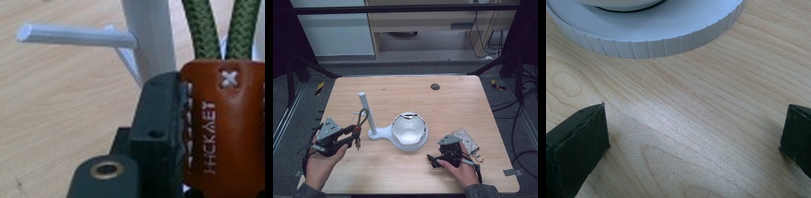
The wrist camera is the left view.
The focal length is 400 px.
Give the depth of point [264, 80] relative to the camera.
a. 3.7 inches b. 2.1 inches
a

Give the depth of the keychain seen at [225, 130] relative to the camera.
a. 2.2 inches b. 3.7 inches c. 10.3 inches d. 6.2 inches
b

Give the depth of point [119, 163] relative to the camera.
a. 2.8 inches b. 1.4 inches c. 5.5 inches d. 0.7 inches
a

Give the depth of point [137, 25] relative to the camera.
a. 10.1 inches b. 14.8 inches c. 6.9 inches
c

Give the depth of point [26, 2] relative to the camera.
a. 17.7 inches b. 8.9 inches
a

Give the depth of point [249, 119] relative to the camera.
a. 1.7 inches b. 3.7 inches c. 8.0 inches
b

